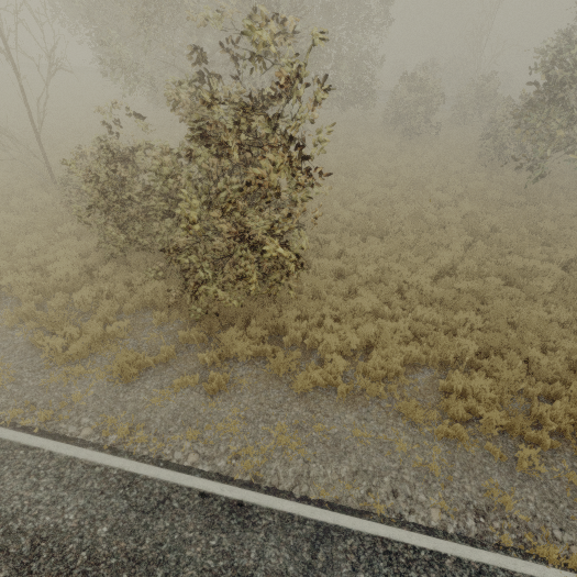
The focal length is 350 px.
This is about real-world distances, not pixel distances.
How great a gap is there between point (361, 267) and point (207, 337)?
4918 mm

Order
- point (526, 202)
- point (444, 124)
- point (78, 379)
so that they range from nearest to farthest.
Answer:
point (78, 379)
point (526, 202)
point (444, 124)

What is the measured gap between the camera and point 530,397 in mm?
7027

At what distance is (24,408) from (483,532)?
8038 mm

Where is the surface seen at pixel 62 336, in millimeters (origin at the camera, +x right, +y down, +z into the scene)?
(-4865, 1064, 7656)

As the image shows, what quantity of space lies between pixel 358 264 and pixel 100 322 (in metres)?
6.97

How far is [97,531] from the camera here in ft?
15.6

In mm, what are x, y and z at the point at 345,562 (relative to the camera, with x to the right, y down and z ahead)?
(779, 3712, 4549)

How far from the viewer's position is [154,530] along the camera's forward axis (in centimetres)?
479

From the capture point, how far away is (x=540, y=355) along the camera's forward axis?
749cm

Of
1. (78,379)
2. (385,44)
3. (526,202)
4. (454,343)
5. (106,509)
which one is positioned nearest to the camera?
(106,509)

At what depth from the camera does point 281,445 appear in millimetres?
6058

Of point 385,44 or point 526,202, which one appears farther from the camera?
point 385,44

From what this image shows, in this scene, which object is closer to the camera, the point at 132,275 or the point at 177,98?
the point at 177,98

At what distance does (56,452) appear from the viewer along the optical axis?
224 inches

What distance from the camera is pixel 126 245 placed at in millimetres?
9361

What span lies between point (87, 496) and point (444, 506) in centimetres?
542

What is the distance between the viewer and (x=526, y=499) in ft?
17.8

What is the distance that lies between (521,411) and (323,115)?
947 inches

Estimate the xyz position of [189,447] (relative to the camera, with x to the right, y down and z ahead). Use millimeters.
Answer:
(-1697, 2762, 5970)

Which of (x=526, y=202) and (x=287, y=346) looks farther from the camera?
(x=526, y=202)
